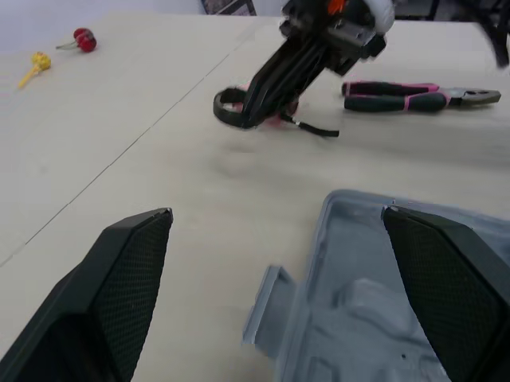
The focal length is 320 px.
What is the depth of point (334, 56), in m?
0.22
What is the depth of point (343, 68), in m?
0.23
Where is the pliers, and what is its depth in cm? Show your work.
Position in the image: (369, 97)
Endpoints: (345, 96), (500, 96)
Apparent size = 500 − 345 = 155 px
Real size ≈ 15.1 cm
Depth = focal length × real size ÷ apparent size = 320 × 15.1 ÷ 155 = 31.2 cm
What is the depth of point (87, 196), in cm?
26.4
